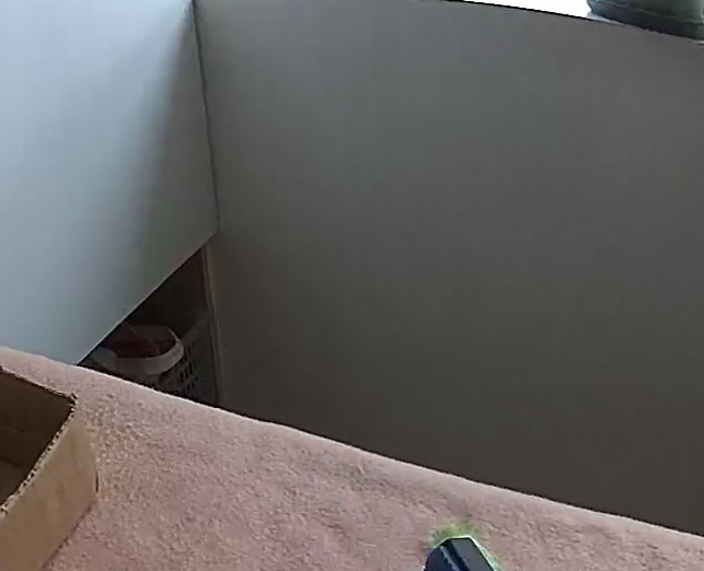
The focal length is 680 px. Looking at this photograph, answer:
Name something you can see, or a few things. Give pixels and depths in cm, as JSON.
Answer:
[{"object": "grey wall", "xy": [581, 264], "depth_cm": 73.7}, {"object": "cardboard box", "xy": [58, 482], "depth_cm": 28.9}]

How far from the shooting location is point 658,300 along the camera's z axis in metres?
0.722

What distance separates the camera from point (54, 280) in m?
0.593

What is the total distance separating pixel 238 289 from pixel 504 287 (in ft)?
1.194

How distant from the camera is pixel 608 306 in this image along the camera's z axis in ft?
2.452

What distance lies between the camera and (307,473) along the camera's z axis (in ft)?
1.182

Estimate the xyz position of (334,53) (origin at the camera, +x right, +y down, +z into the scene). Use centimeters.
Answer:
(-1.1, -25.8, 72.0)

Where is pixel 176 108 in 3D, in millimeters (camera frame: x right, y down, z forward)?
(-194, -207, 743)

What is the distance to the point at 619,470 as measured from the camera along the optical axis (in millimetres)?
840

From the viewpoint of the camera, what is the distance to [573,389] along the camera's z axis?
0.812 metres

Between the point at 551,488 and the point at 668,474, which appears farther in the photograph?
the point at 551,488

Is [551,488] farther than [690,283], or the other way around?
[551,488]

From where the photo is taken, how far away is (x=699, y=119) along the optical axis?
2.030ft

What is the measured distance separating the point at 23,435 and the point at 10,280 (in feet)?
0.801

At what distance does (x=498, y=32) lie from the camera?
653 mm

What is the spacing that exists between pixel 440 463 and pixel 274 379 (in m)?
0.273

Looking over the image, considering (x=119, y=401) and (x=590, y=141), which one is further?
(x=590, y=141)

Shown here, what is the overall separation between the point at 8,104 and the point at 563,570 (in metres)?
0.523
